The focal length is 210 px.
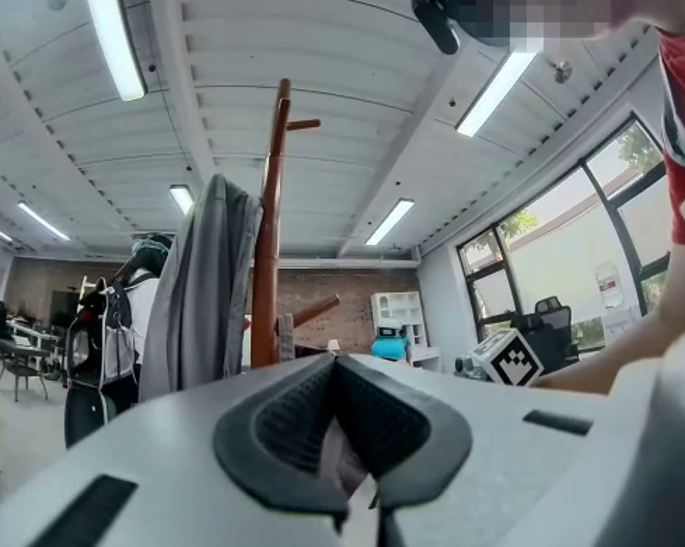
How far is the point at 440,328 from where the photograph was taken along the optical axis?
4055 millimetres

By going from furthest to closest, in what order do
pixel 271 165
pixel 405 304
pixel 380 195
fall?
pixel 405 304, pixel 380 195, pixel 271 165

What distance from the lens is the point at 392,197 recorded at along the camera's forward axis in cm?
276.1

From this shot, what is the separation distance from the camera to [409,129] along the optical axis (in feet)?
5.305

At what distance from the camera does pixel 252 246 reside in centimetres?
27.1

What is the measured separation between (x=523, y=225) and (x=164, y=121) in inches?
180.36

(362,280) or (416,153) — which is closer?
(416,153)

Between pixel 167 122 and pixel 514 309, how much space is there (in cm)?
494.7

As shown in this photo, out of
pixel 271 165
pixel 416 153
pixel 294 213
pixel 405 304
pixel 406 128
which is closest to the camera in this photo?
pixel 271 165

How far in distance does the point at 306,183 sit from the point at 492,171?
2428 mm

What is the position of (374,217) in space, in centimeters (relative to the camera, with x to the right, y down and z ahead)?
(50.7, -87.3, 320.0)

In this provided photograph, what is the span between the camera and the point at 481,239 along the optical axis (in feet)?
10.887

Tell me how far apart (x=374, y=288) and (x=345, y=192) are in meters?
2.316

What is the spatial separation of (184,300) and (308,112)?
6.243 feet

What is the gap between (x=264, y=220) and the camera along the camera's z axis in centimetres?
29.7

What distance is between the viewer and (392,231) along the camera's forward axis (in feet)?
12.079

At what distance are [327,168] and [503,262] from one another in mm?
3038

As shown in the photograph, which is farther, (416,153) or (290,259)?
(290,259)

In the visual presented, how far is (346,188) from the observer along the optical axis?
2516 millimetres

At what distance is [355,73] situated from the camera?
1192 mm

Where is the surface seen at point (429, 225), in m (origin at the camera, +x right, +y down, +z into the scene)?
(1.567, -0.840, 3.586)

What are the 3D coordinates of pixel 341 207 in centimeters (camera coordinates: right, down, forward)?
(-1.8, -93.9, 291.1)

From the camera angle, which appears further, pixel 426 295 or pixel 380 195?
pixel 426 295
